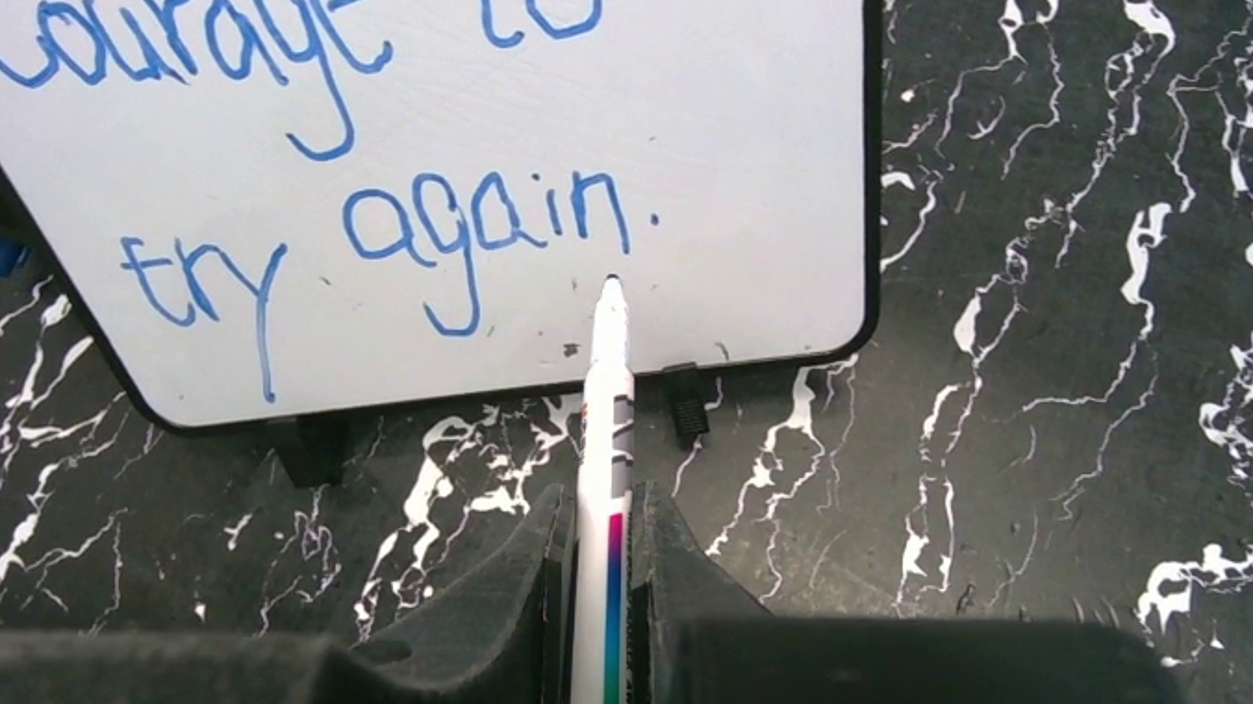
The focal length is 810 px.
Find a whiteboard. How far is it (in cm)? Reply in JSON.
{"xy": [343, 154], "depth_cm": 26.2}
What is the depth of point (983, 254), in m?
0.344
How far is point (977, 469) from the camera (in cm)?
31.3
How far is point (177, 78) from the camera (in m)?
0.250
